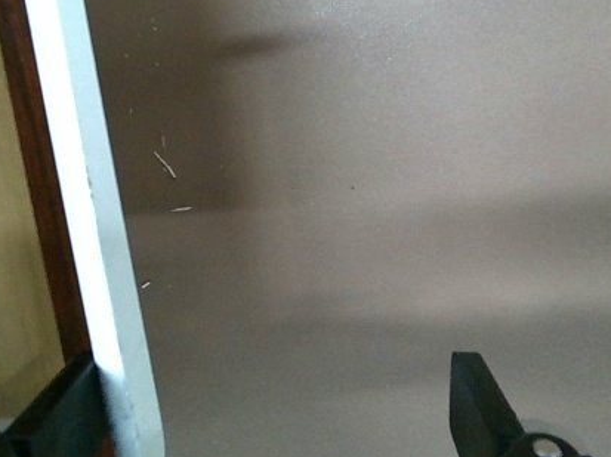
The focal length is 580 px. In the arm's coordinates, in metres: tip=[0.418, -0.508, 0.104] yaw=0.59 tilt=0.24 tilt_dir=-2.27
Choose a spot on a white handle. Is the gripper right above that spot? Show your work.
White handle: pixel (80, 158)
Spot straight below the gripper: (352, 242)
Gap right in the picture: about -0.038 m
Gap up in the picture: about 0.065 m
Picture right, in the arm's axes = (cos(yaw), sin(yaw)) = (cos(0.59), sin(0.59)) = (0.831, 0.556)
Picture up, in the arm's axes = (-sin(yaw), cos(yaw)) = (-0.556, 0.831)
Move = gap right * picture right + gap up * picture up = -0.038 * (0.831, 0.556) + 0.065 * (-0.556, 0.831) = (-0.068, 0.033) m
Goal = tip + move = (0.418, -0.508) + (-0.068, 0.033) = (0.350, -0.475) m
Distance to move = sqrt((-0.068)^2 + 0.033^2) = 0.076 m
Lined up (within 0.02 m)? 0.076 >= 0.02, so no
